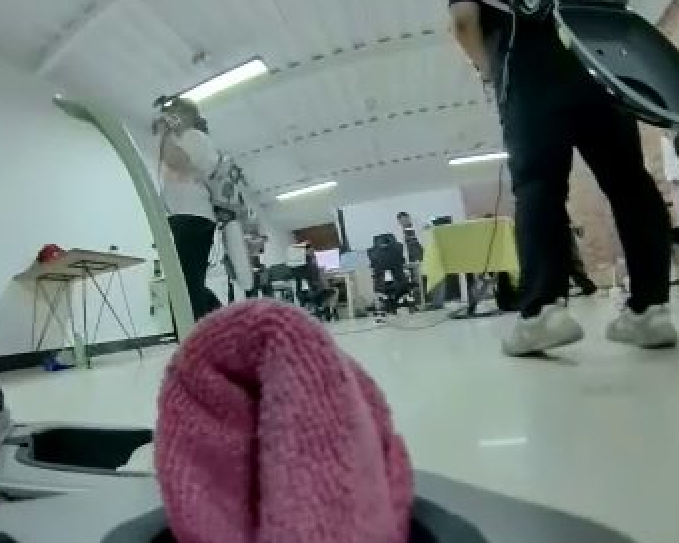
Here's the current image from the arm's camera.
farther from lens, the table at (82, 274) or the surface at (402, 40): the surface at (402, 40)
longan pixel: not in view
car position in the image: car not found
